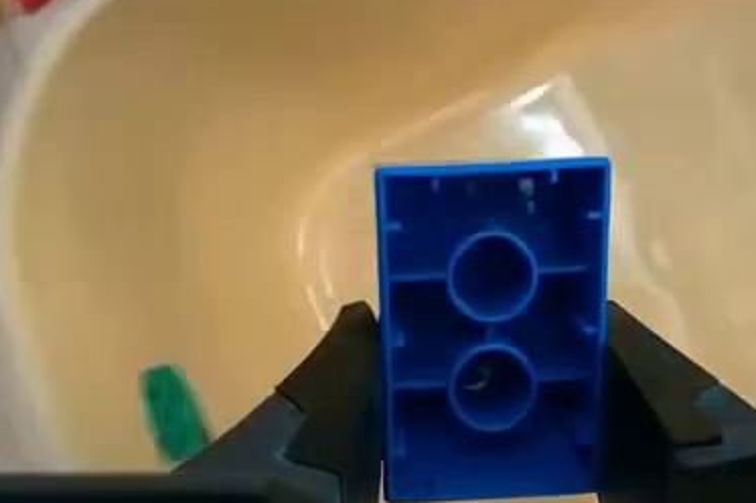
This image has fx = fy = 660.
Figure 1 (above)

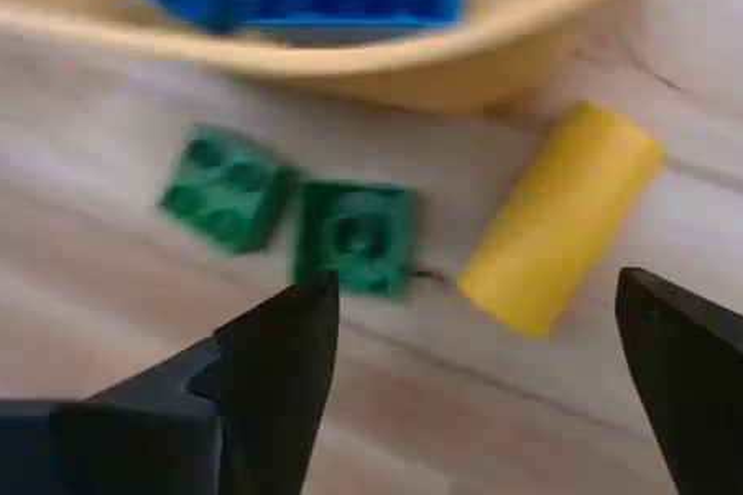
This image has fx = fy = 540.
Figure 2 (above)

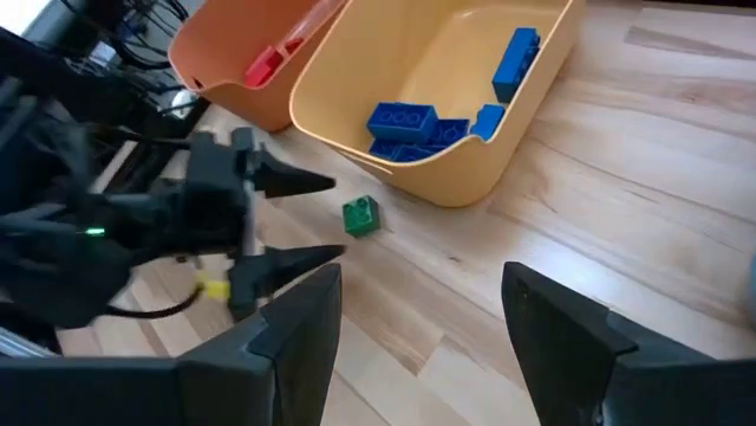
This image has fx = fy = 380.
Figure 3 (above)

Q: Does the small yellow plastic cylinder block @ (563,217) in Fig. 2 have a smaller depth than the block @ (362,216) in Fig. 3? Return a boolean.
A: true
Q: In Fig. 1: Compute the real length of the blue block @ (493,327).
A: 44 millimetres
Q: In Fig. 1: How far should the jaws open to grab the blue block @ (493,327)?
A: 29 millimetres
